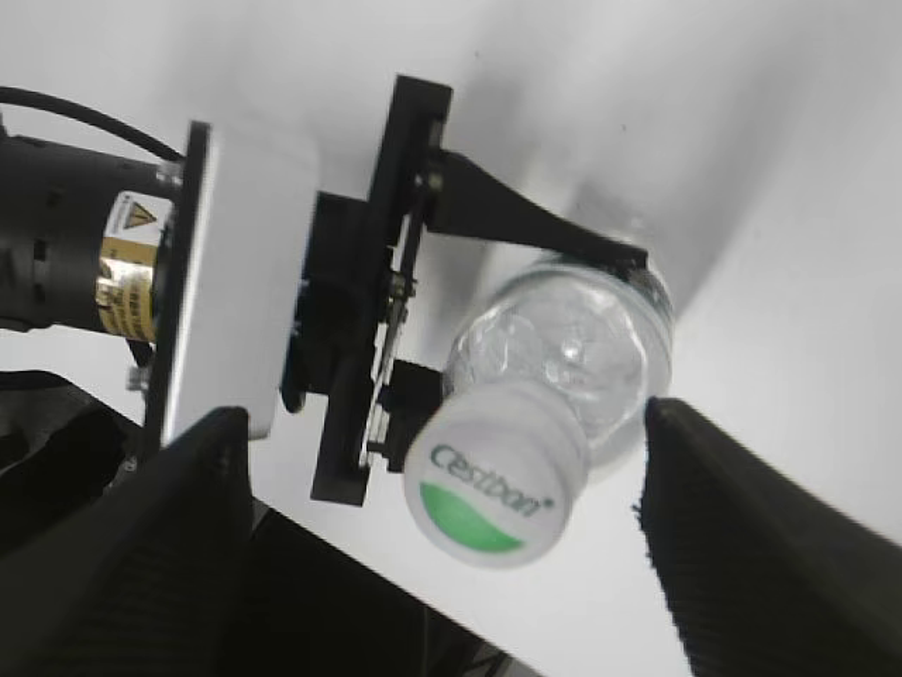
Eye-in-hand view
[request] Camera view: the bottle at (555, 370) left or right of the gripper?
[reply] Right
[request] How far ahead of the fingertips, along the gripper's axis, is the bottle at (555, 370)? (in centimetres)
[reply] 5.6 centimetres
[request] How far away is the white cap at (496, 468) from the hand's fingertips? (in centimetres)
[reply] 0.9 centimetres
